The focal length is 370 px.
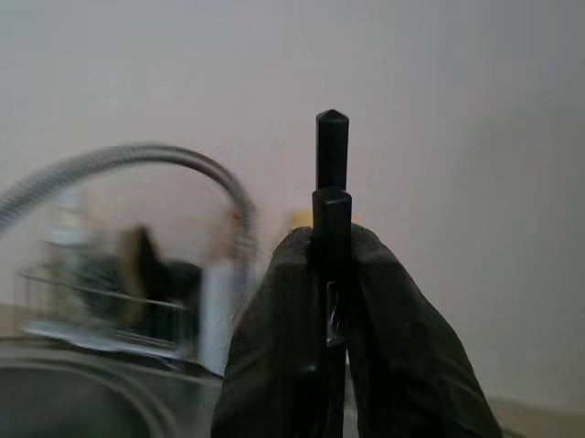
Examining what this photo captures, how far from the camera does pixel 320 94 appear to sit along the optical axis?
0.41m

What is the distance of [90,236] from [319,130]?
0.45 metres

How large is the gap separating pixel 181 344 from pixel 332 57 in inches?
14.39

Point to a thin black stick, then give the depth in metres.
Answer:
[331, 155], 0.088 metres

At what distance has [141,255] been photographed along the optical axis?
404 millimetres

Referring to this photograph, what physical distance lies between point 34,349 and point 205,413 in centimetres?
22.2

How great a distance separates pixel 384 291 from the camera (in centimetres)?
6.7

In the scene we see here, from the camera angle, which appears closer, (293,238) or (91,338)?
(293,238)

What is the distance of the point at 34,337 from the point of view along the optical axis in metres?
0.44

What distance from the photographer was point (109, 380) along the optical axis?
1.295 feet

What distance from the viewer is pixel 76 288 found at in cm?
40.6

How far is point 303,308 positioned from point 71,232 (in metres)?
0.45

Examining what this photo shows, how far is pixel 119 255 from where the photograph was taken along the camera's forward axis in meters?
0.38

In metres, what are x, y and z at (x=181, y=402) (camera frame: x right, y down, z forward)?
(-0.112, 0.193, 0.374)

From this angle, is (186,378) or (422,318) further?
(186,378)

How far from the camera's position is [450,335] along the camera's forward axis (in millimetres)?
63

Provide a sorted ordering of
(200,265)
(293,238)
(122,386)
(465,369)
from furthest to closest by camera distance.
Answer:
(200,265)
(122,386)
(293,238)
(465,369)

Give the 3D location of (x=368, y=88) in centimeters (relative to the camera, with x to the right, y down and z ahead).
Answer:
(8.6, -14.0, 40.8)
